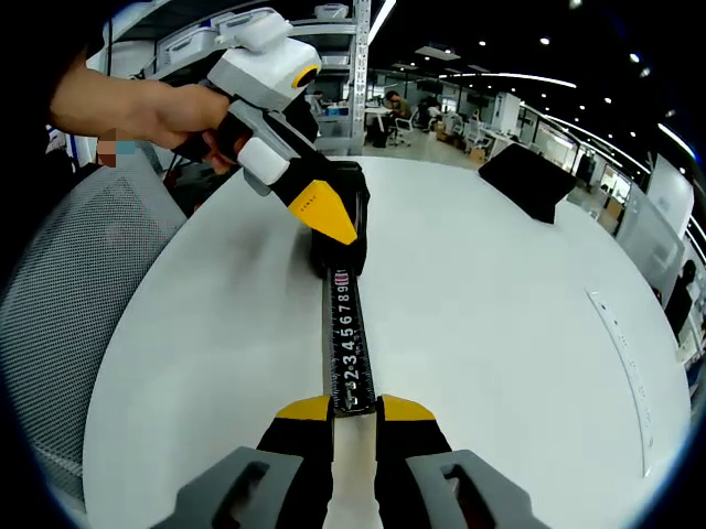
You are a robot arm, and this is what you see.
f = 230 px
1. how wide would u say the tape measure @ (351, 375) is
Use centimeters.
2.3
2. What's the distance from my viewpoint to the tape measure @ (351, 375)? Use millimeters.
119
